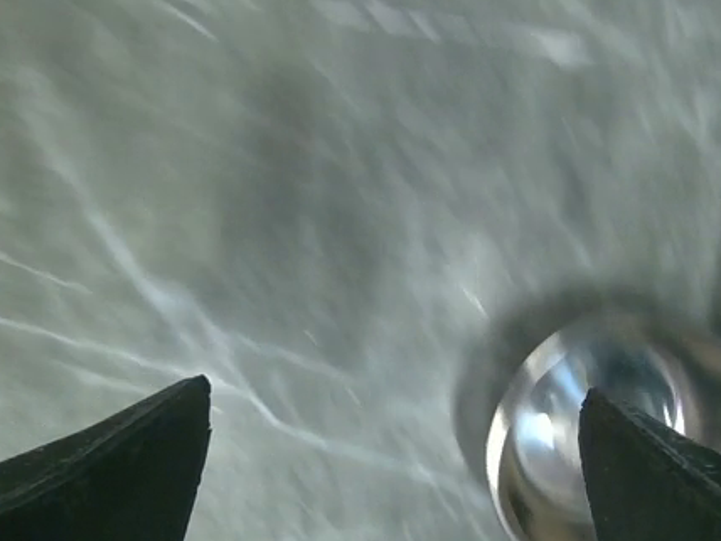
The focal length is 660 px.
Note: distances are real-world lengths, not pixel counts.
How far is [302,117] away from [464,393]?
0.131 m

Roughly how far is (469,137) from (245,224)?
0.311 feet

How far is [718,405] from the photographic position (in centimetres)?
27.4

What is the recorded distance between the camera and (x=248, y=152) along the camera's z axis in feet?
0.851

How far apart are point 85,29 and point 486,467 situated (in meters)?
0.234

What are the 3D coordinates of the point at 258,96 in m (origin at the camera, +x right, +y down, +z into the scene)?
(-0.038, -0.065, 0.257)

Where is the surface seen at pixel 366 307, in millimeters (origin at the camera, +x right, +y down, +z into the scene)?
(3, 15, 271)

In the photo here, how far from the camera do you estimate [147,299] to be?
0.867 ft

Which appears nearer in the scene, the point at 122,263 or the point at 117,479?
the point at 117,479

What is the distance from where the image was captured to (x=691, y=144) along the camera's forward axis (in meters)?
0.271

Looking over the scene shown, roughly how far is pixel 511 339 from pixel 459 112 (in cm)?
9.6

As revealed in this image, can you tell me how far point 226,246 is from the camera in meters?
0.264

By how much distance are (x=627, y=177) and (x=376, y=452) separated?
0.518 ft

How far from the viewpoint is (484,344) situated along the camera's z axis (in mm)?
277

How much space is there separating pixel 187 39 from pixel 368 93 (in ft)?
0.223

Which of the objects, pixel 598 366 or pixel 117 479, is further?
pixel 598 366

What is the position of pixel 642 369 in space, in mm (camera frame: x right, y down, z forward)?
(126, 44, 281)

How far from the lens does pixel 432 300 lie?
0.272 metres

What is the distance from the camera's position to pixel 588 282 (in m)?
0.276

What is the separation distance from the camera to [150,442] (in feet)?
0.392
